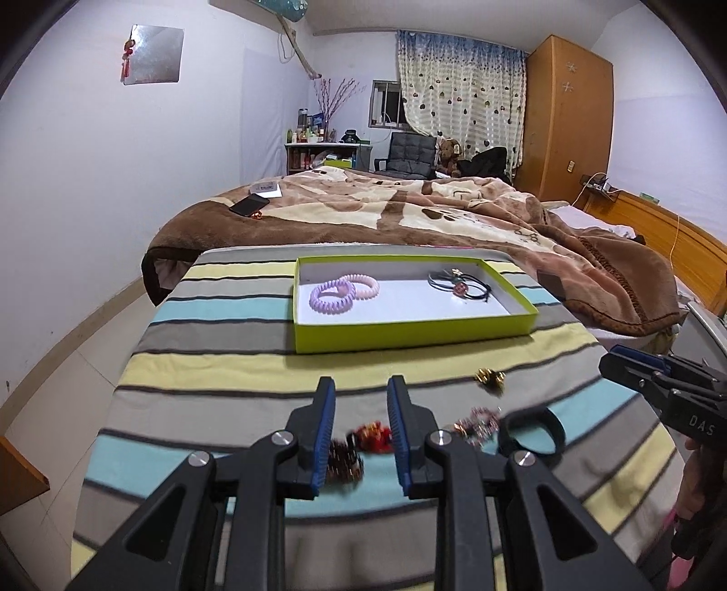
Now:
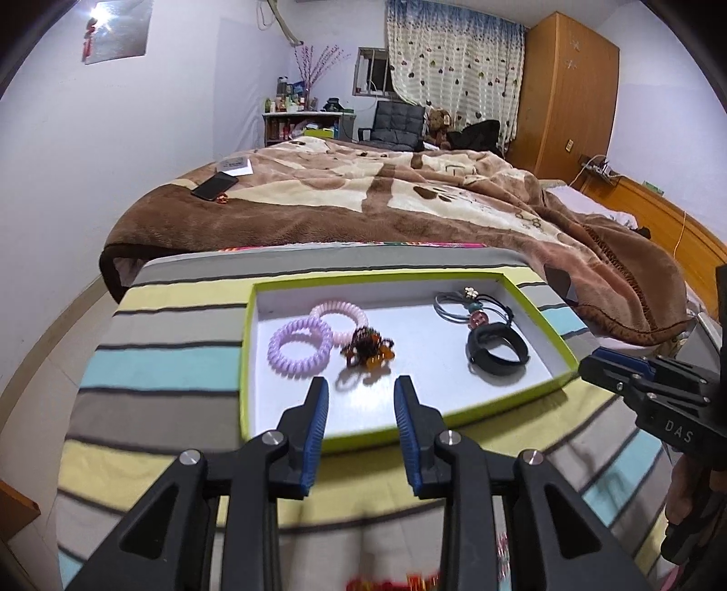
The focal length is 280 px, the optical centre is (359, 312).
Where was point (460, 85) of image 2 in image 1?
[469, 115]
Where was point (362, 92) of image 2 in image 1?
[378, 124]
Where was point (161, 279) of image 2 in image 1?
[219, 261]
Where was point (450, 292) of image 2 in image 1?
[440, 272]
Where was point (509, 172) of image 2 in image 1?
[512, 195]
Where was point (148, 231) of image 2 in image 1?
[192, 237]
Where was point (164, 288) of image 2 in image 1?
[223, 266]
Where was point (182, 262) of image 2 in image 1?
[235, 251]
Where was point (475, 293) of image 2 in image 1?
[460, 273]
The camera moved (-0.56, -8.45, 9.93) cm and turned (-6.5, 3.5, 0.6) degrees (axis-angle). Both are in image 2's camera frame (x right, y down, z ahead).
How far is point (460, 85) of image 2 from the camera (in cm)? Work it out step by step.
In image 1: (469, 115)
Lens distortion: too large to triangulate
Estimated depth: about 175.1 cm
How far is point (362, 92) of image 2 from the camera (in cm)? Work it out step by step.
In image 1: (378, 124)
Lens distortion: too large to triangulate
Estimated depth: about 206.1 cm
